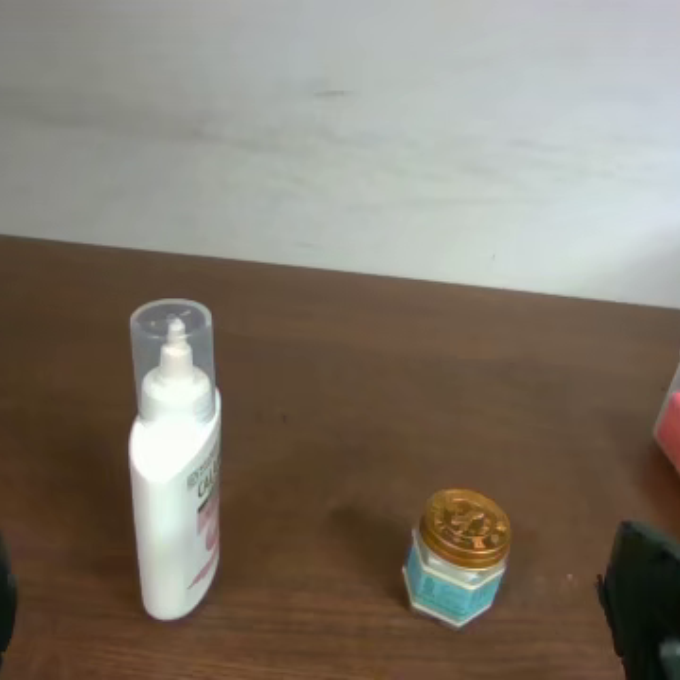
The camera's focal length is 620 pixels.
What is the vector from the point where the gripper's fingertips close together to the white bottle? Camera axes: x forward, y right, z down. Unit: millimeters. (131, -51, -3)
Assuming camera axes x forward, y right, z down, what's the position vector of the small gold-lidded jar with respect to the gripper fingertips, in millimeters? (168, 60, 64)
